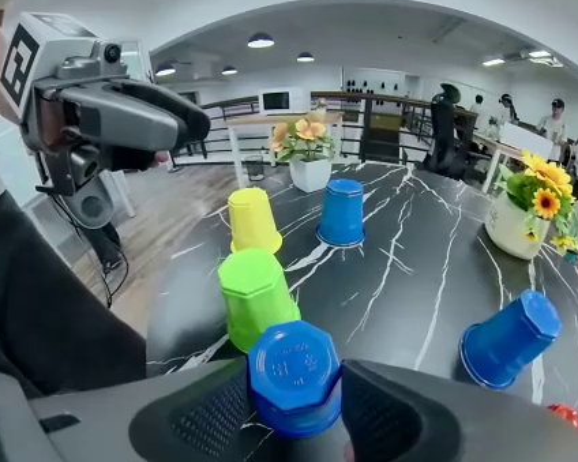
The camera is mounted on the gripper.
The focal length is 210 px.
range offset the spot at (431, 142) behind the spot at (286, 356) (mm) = 1692
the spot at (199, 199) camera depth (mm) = 2264
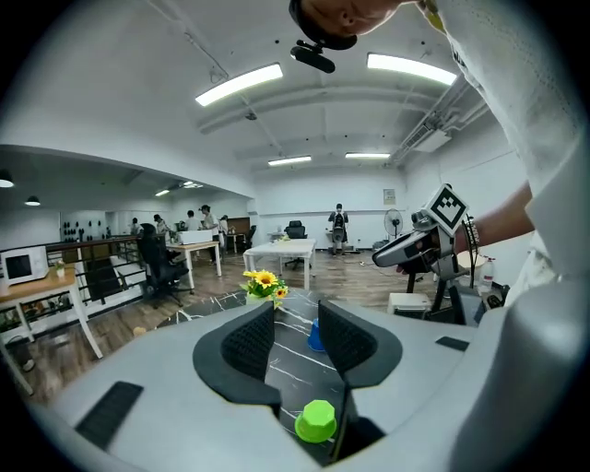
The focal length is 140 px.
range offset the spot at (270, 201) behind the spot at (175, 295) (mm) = 3581
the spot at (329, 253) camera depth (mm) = 4863
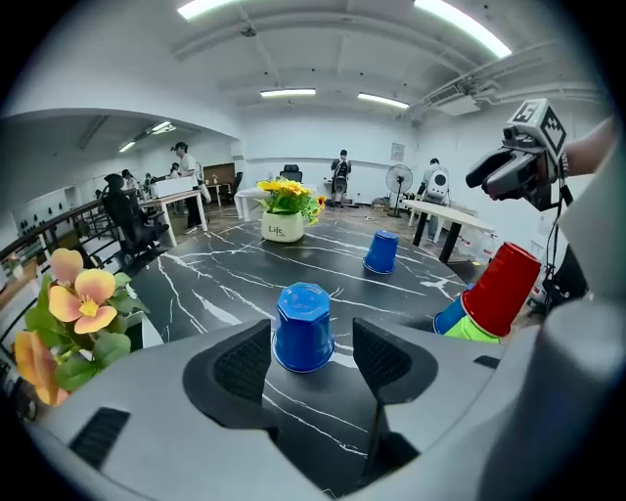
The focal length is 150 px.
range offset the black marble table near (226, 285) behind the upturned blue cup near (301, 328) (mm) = 133
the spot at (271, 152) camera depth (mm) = 4151
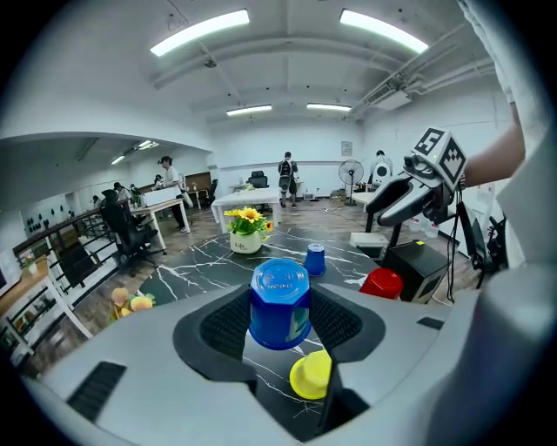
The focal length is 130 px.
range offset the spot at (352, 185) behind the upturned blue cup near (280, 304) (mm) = 4017
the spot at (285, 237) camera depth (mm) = 626
